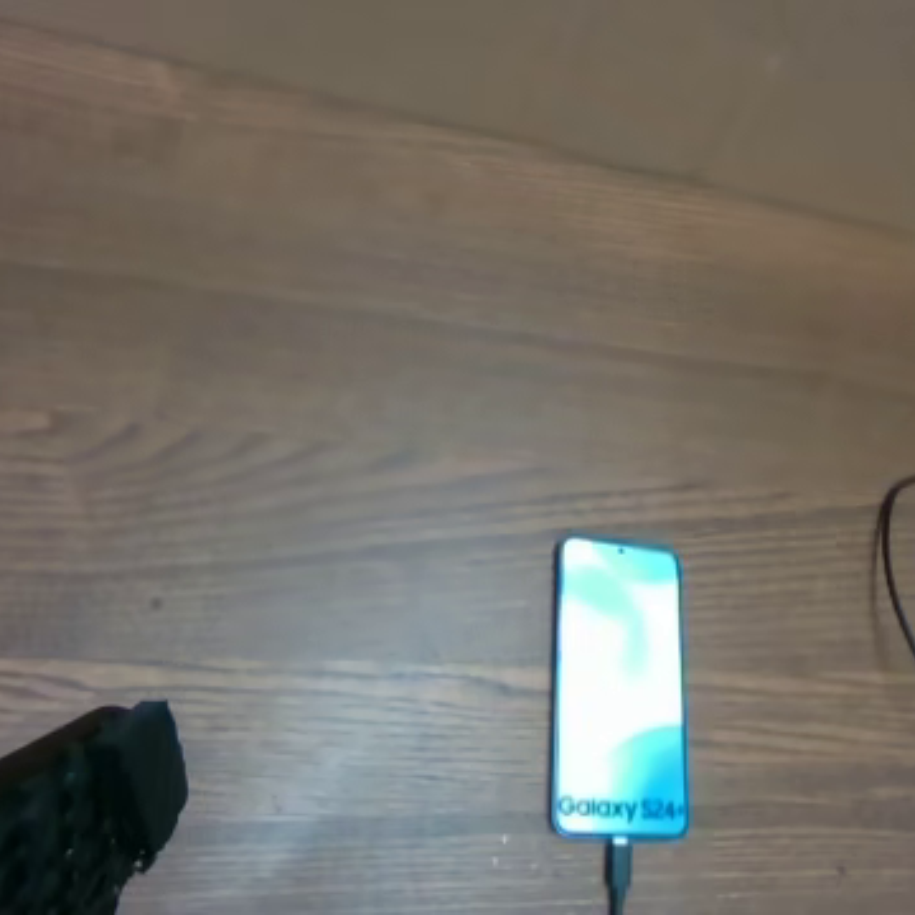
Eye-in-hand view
Question: Is the pixel column number of the phone higher than that of the image's centre column?
Answer: Yes.

Question: Is the horizontal gap from the phone to the left edge bigger than half the image width?
Answer: Yes.

